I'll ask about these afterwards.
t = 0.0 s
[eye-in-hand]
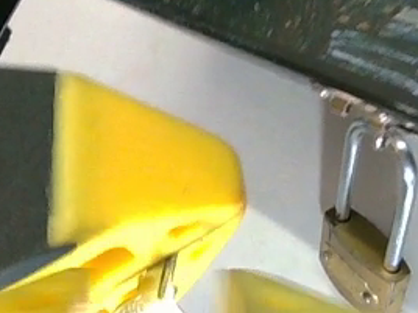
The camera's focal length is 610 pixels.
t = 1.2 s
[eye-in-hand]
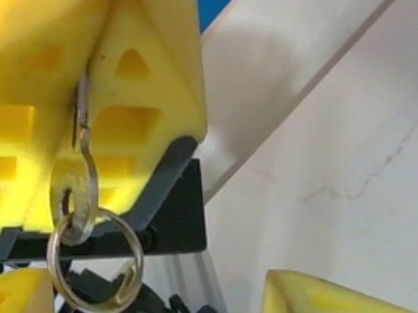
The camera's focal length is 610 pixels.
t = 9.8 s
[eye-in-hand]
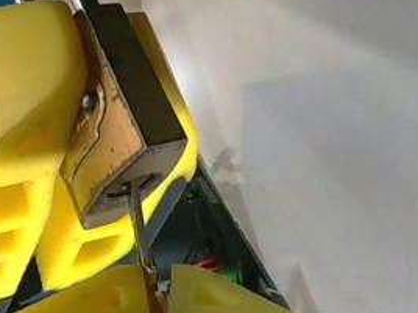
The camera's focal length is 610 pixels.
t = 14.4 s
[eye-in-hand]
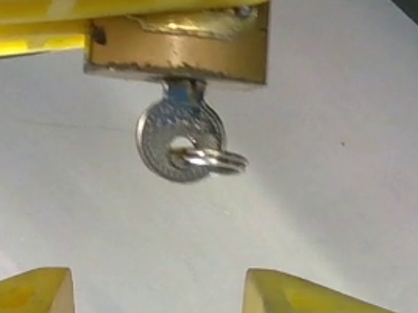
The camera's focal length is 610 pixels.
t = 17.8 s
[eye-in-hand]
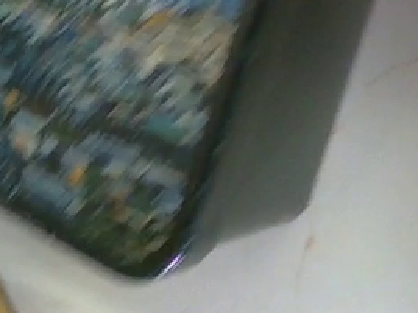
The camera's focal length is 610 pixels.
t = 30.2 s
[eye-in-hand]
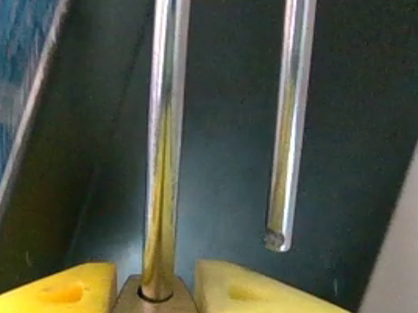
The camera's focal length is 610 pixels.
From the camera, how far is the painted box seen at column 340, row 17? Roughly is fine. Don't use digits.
thirteen centimetres
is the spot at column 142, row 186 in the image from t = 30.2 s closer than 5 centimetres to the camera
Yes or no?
no
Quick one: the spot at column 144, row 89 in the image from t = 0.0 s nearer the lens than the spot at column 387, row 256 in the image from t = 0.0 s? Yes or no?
no
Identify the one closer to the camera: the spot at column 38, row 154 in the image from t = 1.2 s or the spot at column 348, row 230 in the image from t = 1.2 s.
the spot at column 38, row 154 in the image from t = 1.2 s
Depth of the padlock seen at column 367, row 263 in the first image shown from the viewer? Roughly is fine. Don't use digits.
nineteen centimetres
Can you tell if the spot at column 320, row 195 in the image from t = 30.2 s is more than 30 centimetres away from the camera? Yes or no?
no
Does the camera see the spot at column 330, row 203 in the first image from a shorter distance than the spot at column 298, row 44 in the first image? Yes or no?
no
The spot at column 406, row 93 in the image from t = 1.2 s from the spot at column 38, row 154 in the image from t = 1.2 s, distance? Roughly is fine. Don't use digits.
fifty-one centimetres
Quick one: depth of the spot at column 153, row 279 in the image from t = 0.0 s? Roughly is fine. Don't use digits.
twelve centimetres
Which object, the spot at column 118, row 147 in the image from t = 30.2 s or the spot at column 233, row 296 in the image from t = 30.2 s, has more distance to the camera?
the spot at column 118, row 147 in the image from t = 30.2 s
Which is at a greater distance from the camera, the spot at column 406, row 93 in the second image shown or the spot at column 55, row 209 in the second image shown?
the spot at column 406, row 93 in the second image shown
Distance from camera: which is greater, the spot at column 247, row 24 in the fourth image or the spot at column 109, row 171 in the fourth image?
the spot at column 109, row 171 in the fourth image
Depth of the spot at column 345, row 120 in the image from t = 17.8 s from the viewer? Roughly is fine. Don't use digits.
nineteen centimetres
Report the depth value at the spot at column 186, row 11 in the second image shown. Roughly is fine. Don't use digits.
nine centimetres
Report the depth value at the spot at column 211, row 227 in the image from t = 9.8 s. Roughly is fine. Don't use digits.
forty-five centimetres
